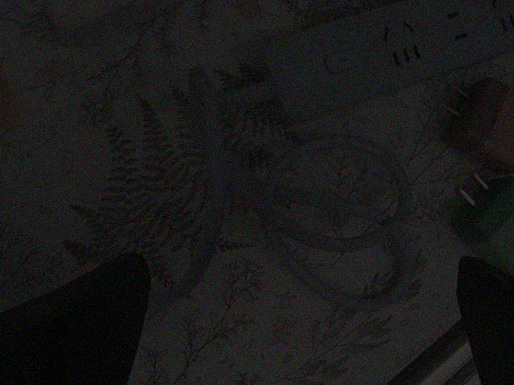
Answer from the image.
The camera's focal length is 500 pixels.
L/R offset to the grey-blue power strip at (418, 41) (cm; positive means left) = -6.3
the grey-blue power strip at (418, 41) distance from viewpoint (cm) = 27.2
